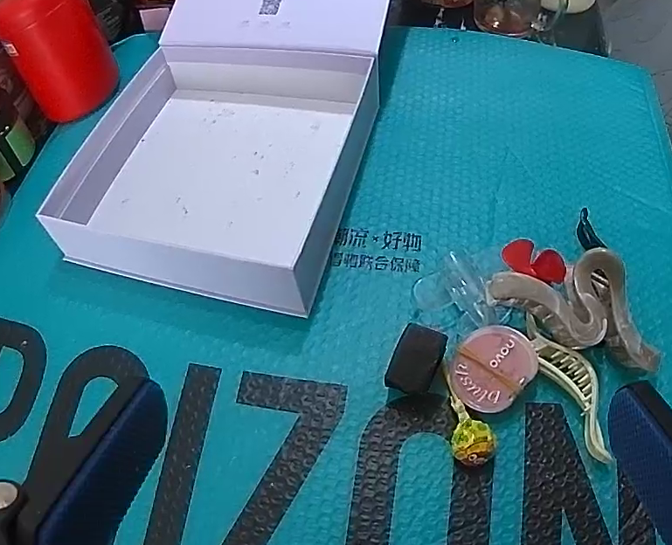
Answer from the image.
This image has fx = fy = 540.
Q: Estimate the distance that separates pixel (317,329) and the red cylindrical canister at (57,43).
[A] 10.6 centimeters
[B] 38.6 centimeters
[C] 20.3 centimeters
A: [B] 38.6 centimeters
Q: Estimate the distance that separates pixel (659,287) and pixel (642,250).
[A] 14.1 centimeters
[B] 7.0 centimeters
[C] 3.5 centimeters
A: [C] 3.5 centimeters
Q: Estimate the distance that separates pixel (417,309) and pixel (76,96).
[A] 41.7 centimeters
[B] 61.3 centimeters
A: [A] 41.7 centimeters
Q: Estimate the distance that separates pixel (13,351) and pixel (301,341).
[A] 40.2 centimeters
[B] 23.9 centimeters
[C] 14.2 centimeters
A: [B] 23.9 centimeters
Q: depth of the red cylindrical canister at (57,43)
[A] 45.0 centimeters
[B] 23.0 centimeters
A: [A] 45.0 centimeters
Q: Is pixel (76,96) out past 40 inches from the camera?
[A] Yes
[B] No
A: [B] No
